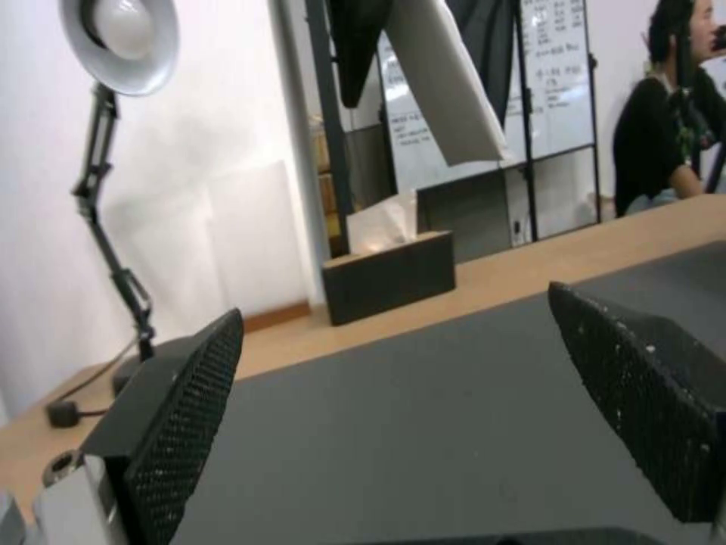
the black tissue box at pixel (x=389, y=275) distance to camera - 63.1 cm
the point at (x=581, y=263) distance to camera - 62.9 cm
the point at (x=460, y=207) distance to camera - 231.8 cm
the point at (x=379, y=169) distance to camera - 239.3 cm
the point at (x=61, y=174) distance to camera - 77.2 cm
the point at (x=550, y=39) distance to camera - 190.8 cm
